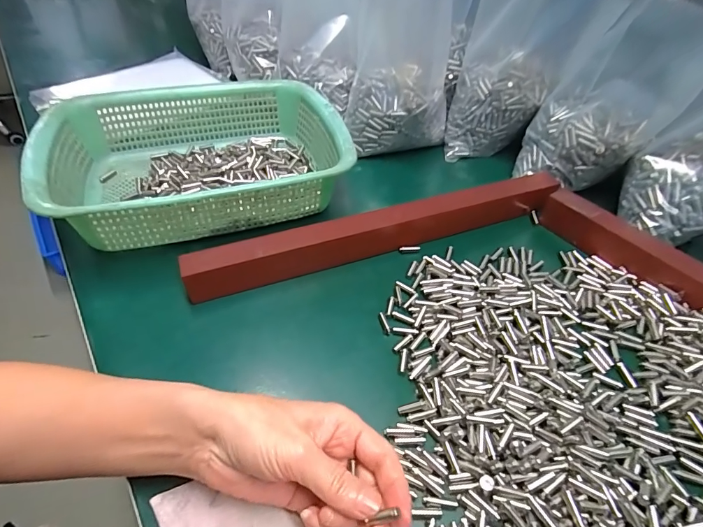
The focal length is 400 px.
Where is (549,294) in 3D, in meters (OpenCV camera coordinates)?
(0.182, 0.029, 0.365)

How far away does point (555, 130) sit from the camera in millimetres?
447

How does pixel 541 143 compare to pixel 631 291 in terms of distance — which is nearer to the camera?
pixel 631 291

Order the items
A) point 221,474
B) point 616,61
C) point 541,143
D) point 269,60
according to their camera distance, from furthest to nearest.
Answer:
point 269,60, point 541,143, point 616,61, point 221,474

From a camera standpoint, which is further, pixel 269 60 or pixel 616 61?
pixel 269 60

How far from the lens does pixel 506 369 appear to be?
30.7 centimetres

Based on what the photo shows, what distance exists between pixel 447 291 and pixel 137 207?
280 millimetres

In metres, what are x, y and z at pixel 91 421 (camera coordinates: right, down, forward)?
(-0.151, 0.092, 0.231)

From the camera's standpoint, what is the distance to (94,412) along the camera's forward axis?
0.23 m

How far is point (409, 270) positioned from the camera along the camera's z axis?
1.262 ft

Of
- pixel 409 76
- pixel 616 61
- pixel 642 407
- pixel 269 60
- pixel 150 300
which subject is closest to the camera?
pixel 642 407

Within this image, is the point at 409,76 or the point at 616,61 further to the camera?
the point at 409,76

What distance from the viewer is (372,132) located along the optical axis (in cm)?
51.1

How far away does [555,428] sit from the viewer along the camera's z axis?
0.892ft

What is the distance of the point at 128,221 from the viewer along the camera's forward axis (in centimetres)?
35.0

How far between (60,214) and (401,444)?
1.021ft

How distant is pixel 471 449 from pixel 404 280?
161 millimetres

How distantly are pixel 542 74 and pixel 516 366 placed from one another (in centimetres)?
38.0

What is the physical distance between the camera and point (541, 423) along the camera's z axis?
27.9 cm

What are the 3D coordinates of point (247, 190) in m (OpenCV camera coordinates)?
(-0.094, -0.066, 0.360)

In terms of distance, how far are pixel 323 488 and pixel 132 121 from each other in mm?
467

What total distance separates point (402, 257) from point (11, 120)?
2.48m

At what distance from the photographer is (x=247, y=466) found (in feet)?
0.69
